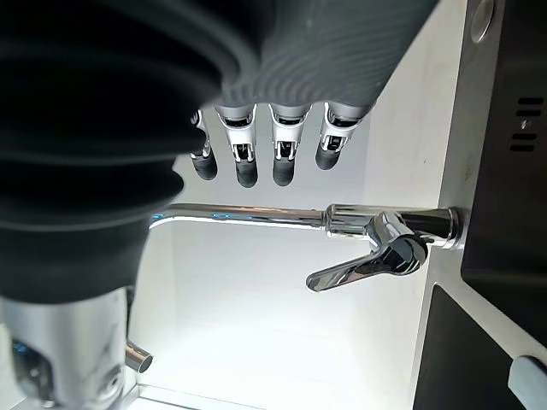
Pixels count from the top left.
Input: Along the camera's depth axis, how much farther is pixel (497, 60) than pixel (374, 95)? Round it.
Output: I'd say 0.14m.
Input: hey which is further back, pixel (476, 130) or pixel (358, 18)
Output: Pixel (476, 130), I'd say.
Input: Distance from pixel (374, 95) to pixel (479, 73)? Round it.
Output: Somewhere around 0.27m.
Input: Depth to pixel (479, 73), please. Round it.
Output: It's about 0.27m away.
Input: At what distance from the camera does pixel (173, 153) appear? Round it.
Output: Somewhere near 0.06m.
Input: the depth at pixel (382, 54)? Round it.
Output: I'd estimate 0.07m.
